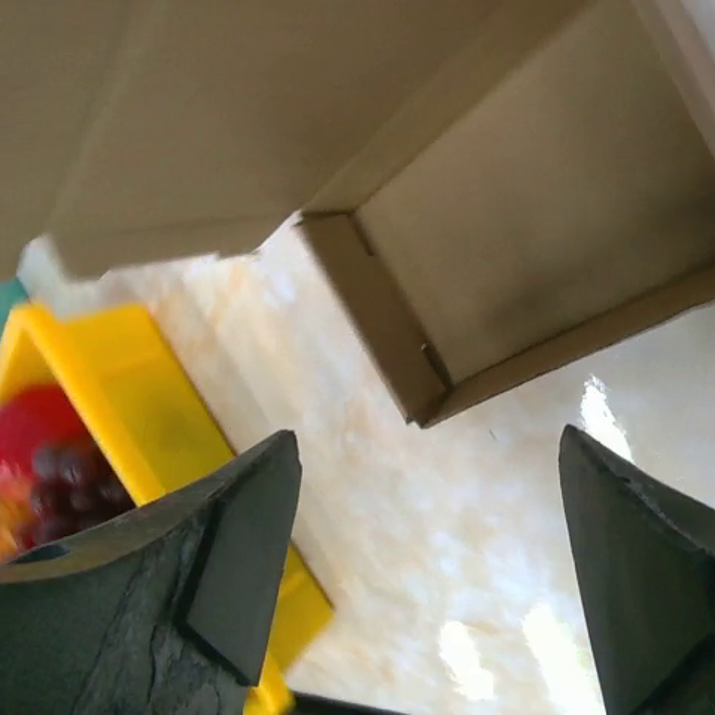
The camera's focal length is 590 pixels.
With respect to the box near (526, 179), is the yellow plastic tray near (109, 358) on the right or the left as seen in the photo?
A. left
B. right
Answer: A.
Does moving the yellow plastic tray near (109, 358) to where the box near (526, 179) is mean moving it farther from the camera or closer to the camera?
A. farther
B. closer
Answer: B.
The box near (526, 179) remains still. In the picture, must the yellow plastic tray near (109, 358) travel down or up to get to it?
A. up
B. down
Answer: A.
